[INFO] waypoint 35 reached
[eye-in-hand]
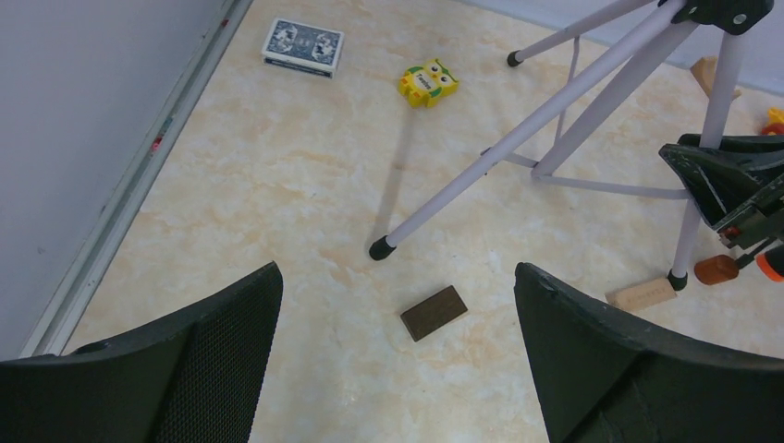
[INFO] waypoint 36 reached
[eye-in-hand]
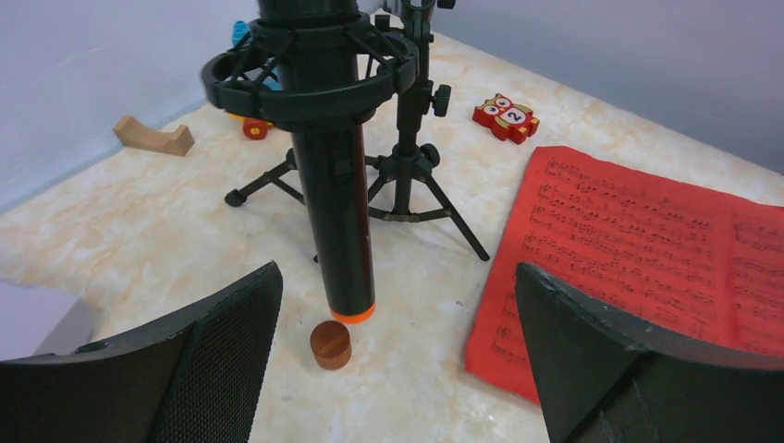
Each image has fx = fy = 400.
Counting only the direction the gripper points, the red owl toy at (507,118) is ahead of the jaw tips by 321mm.
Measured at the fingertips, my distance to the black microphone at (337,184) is 72mm.
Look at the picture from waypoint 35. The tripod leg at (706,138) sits 309mm from the gripper's fingertips.
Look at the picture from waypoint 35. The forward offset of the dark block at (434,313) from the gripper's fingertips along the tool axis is 101mm.
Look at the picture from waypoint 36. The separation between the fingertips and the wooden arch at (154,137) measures 419mm.
